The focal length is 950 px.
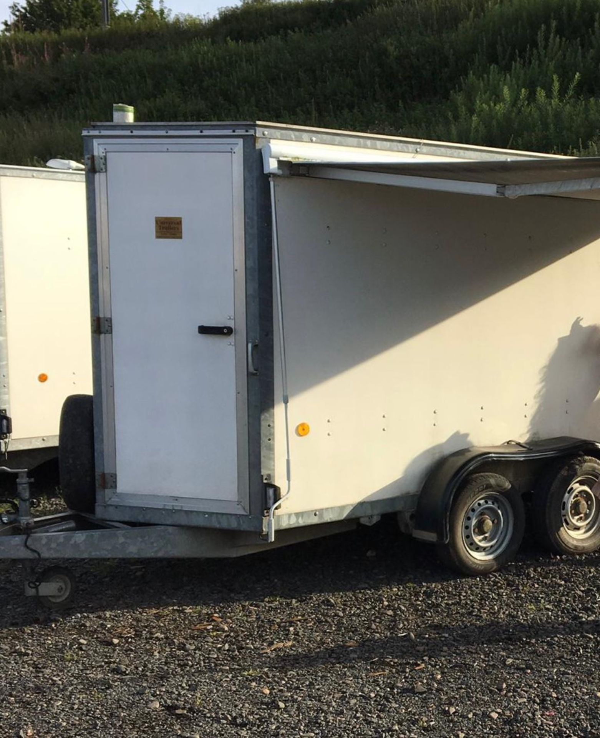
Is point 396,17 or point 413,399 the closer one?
point 413,399

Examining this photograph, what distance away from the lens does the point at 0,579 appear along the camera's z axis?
6094mm

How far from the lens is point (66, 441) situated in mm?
5566

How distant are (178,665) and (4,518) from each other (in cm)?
141

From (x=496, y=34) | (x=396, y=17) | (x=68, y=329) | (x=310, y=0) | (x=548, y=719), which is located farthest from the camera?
(x=310, y=0)

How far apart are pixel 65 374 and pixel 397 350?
338 cm

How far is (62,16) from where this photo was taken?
108 feet

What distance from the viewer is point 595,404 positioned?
22.5 ft

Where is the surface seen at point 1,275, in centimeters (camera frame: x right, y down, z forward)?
(-233, -73, 746)

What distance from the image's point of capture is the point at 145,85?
20.4 metres

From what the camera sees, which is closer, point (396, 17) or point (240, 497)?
point (240, 497)

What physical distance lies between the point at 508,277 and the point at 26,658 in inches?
147

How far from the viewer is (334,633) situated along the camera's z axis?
5.06 metres

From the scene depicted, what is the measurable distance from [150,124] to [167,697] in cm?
290

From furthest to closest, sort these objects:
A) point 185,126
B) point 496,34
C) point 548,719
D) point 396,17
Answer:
point 396,17
point 496,34
point 185,126
point 548,719

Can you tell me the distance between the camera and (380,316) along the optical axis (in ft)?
18.4

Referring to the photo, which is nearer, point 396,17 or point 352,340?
point 352,340

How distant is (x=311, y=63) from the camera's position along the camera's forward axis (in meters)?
19.0

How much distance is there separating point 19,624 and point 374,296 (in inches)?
107

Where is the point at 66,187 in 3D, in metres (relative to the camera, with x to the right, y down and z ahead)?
(-1.93, -1.50, 7.89)

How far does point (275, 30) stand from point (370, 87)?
6.33 metres

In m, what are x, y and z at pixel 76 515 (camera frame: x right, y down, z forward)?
(-1.32, 0.86, 5.62)

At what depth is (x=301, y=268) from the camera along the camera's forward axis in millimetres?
5203
